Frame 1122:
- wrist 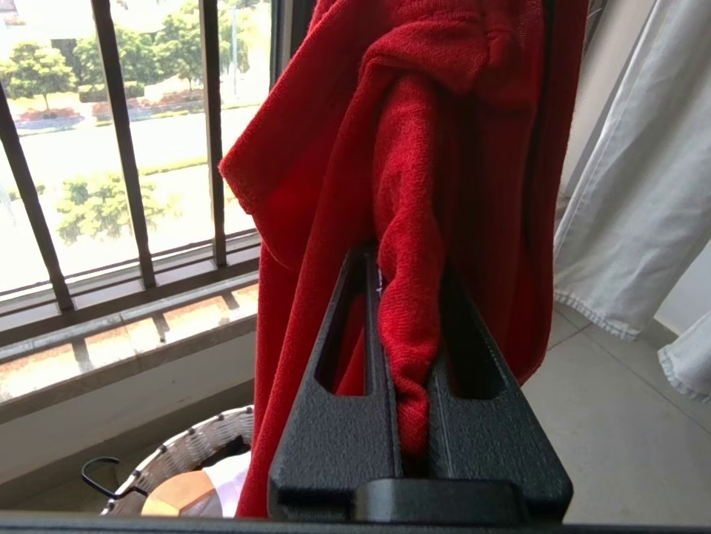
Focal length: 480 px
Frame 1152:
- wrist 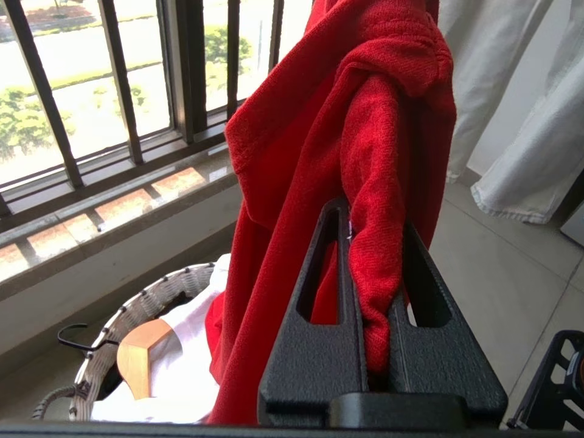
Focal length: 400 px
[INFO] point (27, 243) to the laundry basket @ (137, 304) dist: 28 centimetres
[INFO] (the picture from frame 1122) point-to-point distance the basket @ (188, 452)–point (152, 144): 45 centimetres
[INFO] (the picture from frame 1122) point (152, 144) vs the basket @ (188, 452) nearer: the basket @ (188, 452)
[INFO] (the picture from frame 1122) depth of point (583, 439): 109 centimetres
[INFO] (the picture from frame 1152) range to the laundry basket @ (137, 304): 67 centimetres
